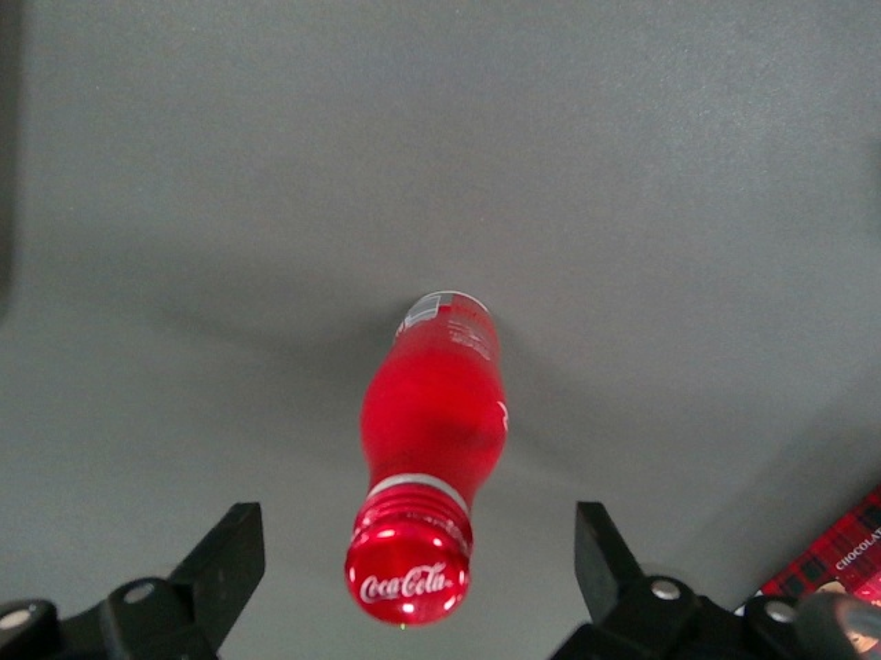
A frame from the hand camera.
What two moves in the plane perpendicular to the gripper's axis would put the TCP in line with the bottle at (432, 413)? 0.5cm right and 2.6cm up.
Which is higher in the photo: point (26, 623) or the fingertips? The fingertips.
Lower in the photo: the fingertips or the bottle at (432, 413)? The fingertips.
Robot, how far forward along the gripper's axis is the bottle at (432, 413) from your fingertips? 1.4cm.
